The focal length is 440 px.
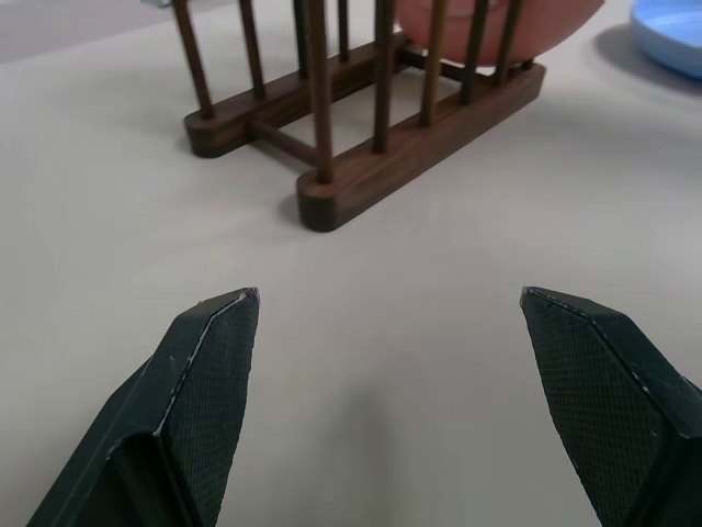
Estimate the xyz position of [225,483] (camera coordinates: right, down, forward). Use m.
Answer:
(-0.023, 0.039, 0.077)

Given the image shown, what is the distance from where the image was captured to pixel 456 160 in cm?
24.0

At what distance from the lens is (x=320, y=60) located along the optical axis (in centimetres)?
15.6

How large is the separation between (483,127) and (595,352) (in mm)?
213

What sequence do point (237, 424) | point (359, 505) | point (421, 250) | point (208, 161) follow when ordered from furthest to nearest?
point (208, 161)
point (421, 250)
point (359, 505)
point (237, 424)

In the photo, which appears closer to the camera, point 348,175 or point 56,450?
point 56,450

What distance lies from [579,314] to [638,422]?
0.071 feet

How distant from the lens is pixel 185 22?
207 millimetres

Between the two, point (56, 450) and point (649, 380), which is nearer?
point (649, 380)

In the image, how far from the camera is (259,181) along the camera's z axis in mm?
225

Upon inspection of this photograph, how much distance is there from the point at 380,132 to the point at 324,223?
5.2 centimetres

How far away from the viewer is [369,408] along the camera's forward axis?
0.134 meters

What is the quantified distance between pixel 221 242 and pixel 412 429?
0.115 metres

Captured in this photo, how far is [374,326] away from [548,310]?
7.6 cm

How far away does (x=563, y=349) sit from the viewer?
8.5cm

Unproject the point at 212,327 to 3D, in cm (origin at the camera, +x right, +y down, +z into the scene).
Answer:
(-2.4, 1.1, 7.5)

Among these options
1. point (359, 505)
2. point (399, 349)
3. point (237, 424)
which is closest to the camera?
point (237, 424)

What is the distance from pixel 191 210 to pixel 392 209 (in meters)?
0.097

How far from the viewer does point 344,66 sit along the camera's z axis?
29.1 cm

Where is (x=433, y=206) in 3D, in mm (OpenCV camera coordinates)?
(40, -29, 210)

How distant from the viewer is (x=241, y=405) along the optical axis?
0.294 ft

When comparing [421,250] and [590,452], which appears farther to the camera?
[421,250]

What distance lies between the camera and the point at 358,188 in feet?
0.643
